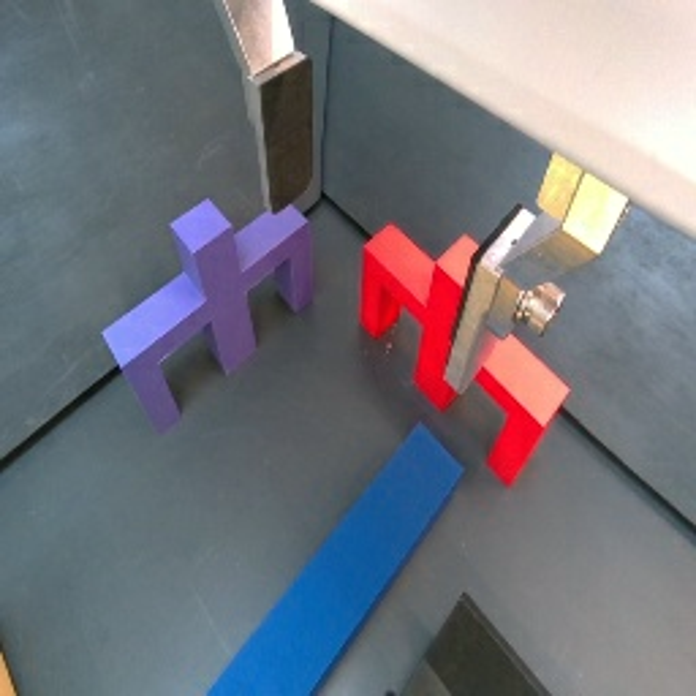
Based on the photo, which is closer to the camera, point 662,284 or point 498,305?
point 498,305

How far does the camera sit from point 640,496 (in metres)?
0.300

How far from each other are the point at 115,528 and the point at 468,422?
0.853ft

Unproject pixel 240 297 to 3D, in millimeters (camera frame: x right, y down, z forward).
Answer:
(-73, -30, 316)

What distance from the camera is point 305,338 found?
36.4 cm

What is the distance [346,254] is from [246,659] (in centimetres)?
27.5

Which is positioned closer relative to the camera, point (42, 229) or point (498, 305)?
point (498, 305)

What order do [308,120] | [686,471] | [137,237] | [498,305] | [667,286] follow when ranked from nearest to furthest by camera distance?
[498,305]
[308,120]
[667,286]
[686,471]
[137,237]

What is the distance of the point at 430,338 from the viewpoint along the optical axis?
30.0 cm

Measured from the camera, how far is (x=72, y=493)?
300 mm

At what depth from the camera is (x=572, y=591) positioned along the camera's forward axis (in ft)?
0.886

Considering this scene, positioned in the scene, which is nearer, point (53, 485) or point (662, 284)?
point (662, 284)

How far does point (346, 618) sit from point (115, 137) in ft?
1.030

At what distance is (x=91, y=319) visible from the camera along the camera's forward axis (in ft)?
1.083

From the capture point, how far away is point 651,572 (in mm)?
275

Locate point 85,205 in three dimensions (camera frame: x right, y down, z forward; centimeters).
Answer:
(-19.5, -8.4, 32.4)

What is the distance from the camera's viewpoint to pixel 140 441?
319 mm

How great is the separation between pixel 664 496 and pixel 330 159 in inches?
13.79

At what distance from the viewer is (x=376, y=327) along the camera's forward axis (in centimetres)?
35.6

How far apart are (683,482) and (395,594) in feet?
0.647

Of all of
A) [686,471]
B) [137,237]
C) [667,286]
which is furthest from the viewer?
[137,237]

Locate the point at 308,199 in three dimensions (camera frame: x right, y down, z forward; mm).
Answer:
(-32, -115, 431)

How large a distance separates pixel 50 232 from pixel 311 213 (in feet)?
0.747
